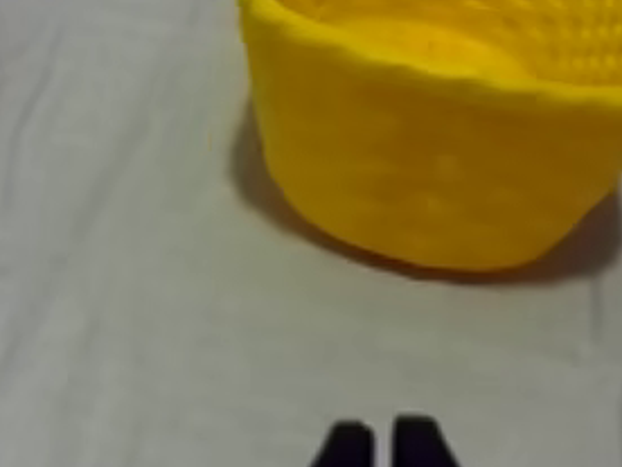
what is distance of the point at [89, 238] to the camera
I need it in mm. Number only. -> 355
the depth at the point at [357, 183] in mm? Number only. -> 333
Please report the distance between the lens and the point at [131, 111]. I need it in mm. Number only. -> 417
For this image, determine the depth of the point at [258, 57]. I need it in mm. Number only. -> 317
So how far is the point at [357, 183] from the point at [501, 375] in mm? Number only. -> 93
